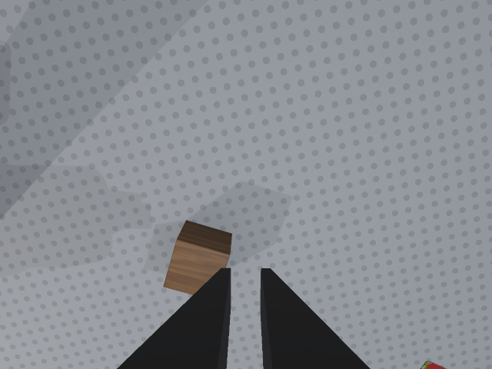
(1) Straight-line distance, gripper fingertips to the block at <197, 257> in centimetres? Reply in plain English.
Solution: The distance separating the block at <197, 257> from the fingertips is 11.3 centimetres.
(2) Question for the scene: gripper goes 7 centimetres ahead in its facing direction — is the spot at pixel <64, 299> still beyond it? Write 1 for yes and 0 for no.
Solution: 1
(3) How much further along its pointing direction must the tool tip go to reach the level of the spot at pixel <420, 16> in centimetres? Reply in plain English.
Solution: Counting only the direction the gripper points, the spot at pixel <420, 16> is ahead of the jaw tips by 13.9 centimetres.
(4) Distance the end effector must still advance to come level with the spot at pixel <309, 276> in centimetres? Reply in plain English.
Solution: The approach-axis offset between the TCP and the spot at pixel <309, 276> is 14.4 centimetres.
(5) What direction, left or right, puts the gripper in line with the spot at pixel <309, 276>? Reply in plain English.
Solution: Relative to the end effector, the spot at pixel <309, 276> falls on the right.
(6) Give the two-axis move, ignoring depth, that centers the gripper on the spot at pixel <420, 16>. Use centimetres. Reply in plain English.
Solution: Relative to where the gripper currently aims, the spot at pixel <420, 16> lies 12.6 centimetres to the right and 13.5 centimetres up.
